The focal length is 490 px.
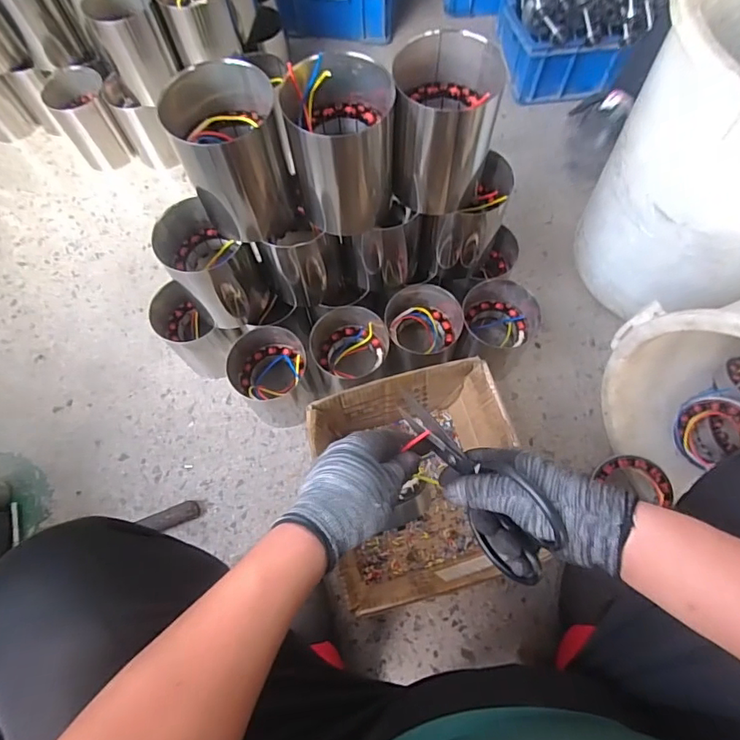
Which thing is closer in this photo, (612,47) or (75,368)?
(75,368)

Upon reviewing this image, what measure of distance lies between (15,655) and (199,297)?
0.47 meters

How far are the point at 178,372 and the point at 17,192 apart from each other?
59.1 cm

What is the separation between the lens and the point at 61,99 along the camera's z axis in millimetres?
978

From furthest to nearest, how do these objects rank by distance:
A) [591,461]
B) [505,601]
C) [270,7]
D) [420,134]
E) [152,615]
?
1. [270,7]
2. [591,461]
3. [505,601]
4. [420,134]
5. [152,615]

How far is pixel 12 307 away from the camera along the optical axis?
0.96m

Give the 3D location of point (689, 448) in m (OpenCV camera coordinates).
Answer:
(0.513, 0.126, 0.788)

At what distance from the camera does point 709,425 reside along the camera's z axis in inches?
31.22

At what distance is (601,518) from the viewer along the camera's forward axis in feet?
1.16

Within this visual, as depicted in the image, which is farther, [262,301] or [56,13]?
[56,13]

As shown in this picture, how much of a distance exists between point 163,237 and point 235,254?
9.9cm

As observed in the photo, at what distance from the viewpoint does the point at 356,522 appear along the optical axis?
1.266 ft

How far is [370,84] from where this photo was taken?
552mm

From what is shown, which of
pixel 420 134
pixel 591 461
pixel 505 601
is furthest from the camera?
pixel 591 461

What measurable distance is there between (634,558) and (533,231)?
0.80 metres

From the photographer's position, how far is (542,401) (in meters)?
0.88

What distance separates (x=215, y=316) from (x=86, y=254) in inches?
17.67

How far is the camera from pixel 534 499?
36.6cm

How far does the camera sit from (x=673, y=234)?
70.0 cm

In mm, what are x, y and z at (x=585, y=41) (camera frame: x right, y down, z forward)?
(446, -679, 1015)

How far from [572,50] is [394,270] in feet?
2.33

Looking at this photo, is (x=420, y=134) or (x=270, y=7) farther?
(x=270, y=7)

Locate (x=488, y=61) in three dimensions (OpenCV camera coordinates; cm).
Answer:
(13.2, -34.3, 54.6)
